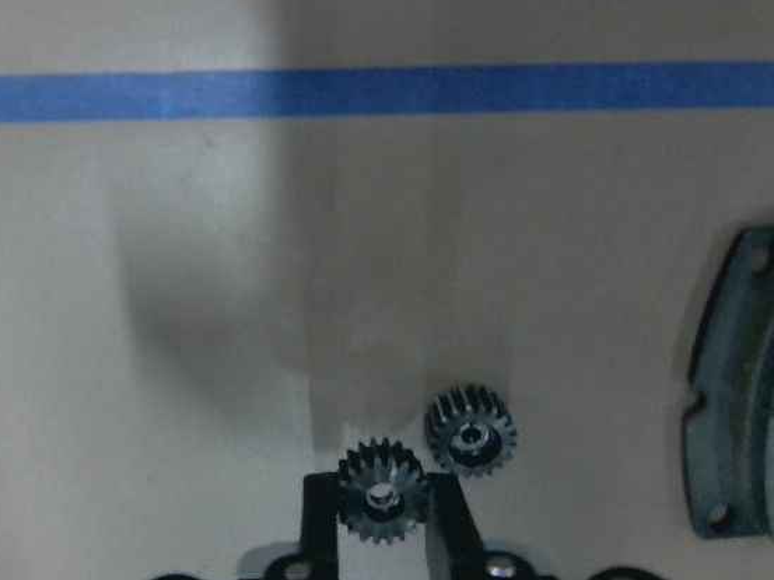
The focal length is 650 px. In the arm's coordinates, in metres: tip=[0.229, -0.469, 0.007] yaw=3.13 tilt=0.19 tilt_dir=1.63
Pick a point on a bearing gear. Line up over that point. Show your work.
Bearing gear: pixel (384, 482)
Where the gripper would land: (380, 514)
Offset right in the picture ≈ 0.001 m
Offset up in the picture ≈ 0.012 m
Picture right, in the arm's axes = (cos(yaw), sin(yaw)) = (cos(3.13), sin(3.13)) = (-1.000, 0.012)
Picture up, in the arm's axes = (-sin(yaw), cos(yaw)) = (-0.012, -1.000)
Move = offset right * picture right + offset up * picture up = 0.001 * (-1.000, 0.012) + 0.012 * (-0.012, -1.000) = (-0.001, -0.012) m
Goal = tip + move = (0.229, -0.469) + (-0.001, -0.012) = (0.228, -0.481) m
Distance to move = sqrt((-0.001)^2 + (-0.012)^2) = 0.012 m
Lined up already (within 0.02 m)? 0.012 < 0.02, so yes
